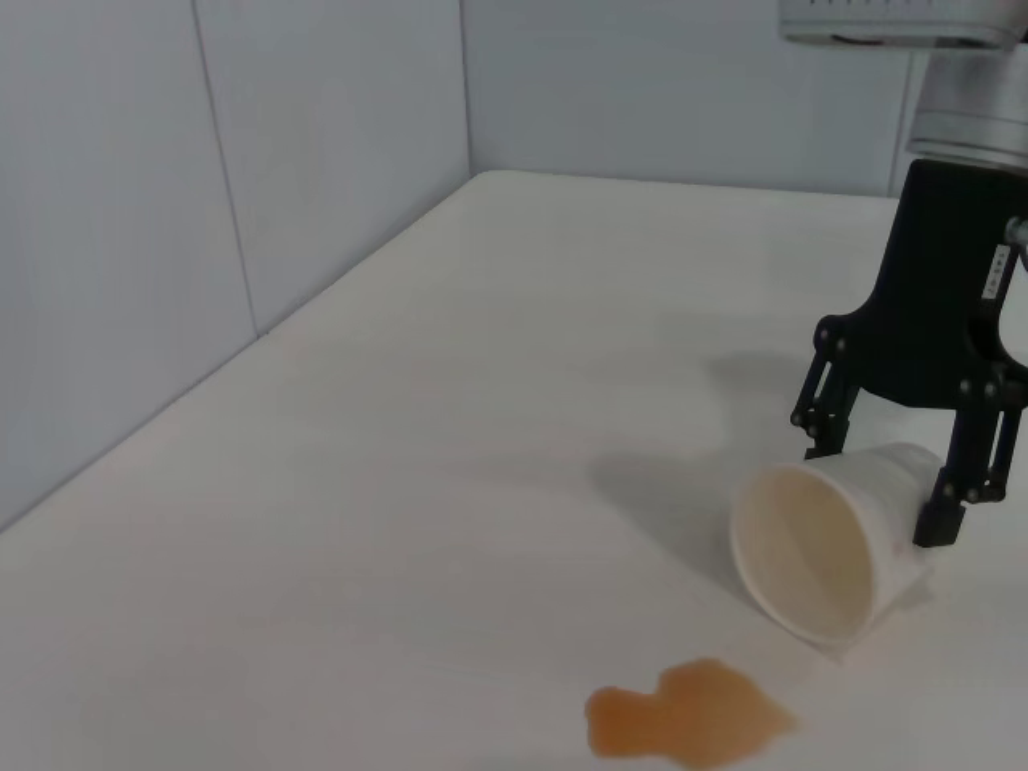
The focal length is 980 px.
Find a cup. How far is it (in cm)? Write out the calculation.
Position in the image: (821, 546)
Opposite edges: (825, 457), (860, 637)
Size in pixels = sqrt((860 - 825)**2 + (637 - 457)**2) = 183 px
Physical size ~ 7.4 cm
Depth = focal length * physical size / size in pixels = 980 * 7.4 / 183 = 39.6 cm
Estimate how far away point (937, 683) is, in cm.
39.3
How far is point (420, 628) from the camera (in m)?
0.428
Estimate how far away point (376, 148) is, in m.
0.806
